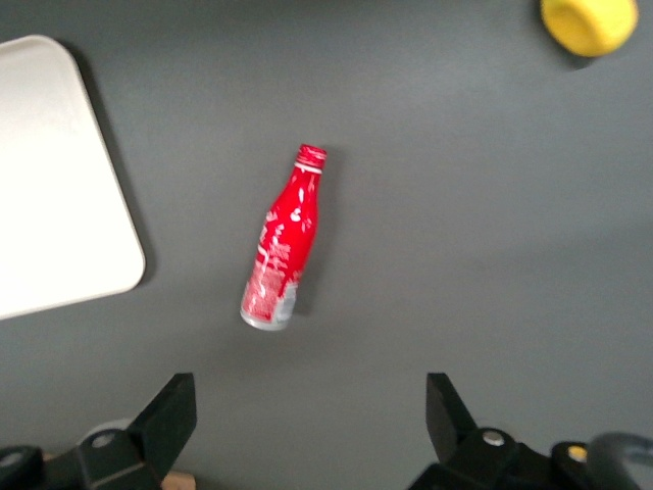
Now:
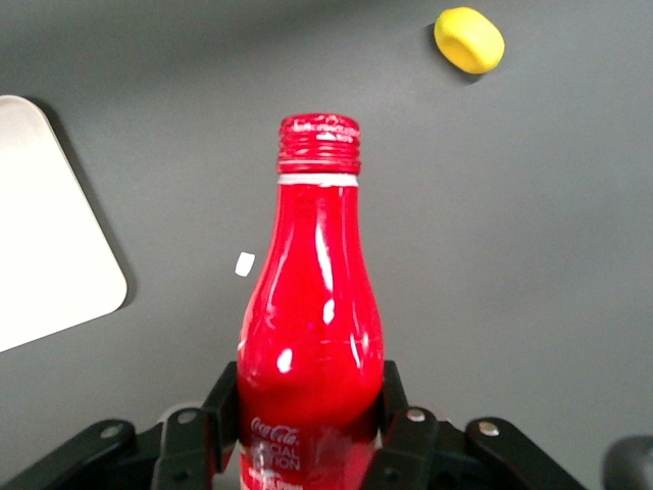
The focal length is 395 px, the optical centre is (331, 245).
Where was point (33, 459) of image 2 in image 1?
[35, 431]
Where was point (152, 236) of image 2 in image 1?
[178, 211]
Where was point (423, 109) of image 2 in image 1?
[512, 96]
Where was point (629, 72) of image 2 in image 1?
out of view
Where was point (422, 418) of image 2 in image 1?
on the gripper
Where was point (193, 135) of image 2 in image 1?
[235, 100]
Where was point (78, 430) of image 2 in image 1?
[82, 408]
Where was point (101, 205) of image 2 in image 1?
[127, 171]
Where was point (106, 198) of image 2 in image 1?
[133, 163]
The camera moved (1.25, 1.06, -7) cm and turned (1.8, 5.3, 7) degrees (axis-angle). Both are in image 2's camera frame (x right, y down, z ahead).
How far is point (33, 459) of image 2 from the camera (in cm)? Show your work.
Same point in image 1: (35, 431)
Lens distortion: small
With the camera's turn undone = (35, 431) rotated by (-1.8, -5.3, -7) degrees = (-3, 502)
Disparity in y = 502 - 459 = 43 px
Pixels from centre = 502 - 245 = 257 px
Depth = (focal length * move down - pixels from centre * move ahead) / disparity = (395 * 1.06 - 257 * (-7)) / 43 = (418.7 - (-1799)) / 43 = 2217.7 / 43 = 51.6 cm
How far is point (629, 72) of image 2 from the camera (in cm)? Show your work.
Same point in image 1: out of view, so can't triangulate
Depth ≈ 49.1 cm
